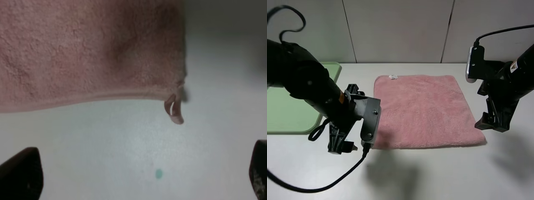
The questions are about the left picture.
Determine the left-right offset of the thin stitched hem at (83, 98) from the fingertips. Left: 4.2 centimetres
From the fingertips, how far forward (along the gripper axis) is the thin stitched hem at (83, 98)? Approximately 7.3 centimetres
